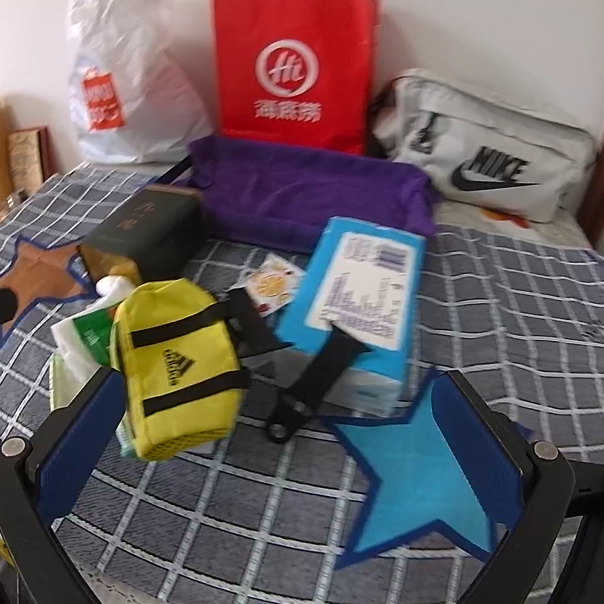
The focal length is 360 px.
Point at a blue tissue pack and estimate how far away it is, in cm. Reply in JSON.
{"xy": [364, 269], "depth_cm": 27.7}
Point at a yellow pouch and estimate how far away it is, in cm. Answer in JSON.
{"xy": [173, 348], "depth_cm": 21.1}
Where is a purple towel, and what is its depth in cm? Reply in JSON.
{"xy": [270, 196], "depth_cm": 46.3}
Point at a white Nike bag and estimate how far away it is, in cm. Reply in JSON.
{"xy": [487, 151], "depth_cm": 42.4}
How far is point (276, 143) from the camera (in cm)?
53.3
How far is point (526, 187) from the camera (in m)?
0.43
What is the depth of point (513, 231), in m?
0.43
